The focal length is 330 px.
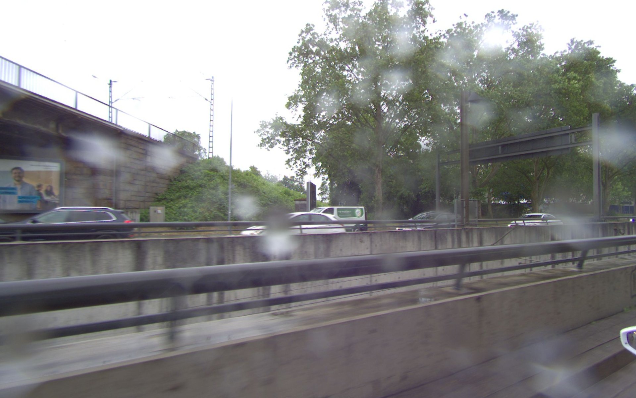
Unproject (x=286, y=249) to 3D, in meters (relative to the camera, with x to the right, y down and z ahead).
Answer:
(-1.10, 1.48, 10.44)

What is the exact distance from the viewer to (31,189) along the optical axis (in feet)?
55.9

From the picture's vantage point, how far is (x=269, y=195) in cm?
3075

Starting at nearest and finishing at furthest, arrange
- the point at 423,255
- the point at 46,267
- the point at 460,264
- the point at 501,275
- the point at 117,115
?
the point at 46,267, the point at 423,255, the point at 460,264, the point at 501,275, the point at 117,115

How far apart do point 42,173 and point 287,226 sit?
1510cm

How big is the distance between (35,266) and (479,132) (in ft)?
162

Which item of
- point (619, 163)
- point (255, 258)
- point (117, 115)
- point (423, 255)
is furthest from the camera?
point (619, 163)

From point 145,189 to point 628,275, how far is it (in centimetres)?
2419

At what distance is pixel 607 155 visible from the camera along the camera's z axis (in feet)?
178

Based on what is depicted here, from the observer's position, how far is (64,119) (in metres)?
17.1

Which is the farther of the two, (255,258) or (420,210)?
(420,210)

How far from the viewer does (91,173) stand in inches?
732

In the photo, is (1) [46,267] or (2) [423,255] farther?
(2) [423,255]

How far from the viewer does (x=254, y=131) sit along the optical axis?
2543 cm

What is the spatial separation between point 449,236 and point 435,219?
38.7 inches

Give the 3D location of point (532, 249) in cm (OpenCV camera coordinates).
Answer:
(1166, 251, 1790)

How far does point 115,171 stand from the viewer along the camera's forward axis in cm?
1985

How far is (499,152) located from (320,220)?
2276 cm

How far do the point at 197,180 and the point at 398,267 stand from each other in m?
18.7

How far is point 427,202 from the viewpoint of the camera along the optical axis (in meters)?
52.5

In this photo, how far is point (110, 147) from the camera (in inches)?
784

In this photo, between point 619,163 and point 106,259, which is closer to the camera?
point 106,259

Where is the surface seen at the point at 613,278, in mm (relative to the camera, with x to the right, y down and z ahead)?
(3934, 990, 4372)
